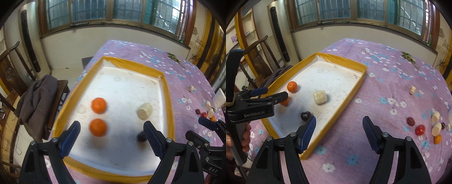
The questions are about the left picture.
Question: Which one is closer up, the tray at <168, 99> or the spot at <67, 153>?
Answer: The spot at <67, 153>.

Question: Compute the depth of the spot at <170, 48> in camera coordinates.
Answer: 96.7 cm.

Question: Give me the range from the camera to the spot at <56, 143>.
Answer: 6.1 cm.

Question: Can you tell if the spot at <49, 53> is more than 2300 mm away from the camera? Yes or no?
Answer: No.

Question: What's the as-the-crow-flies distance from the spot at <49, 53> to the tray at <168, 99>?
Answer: 199.1 cm.

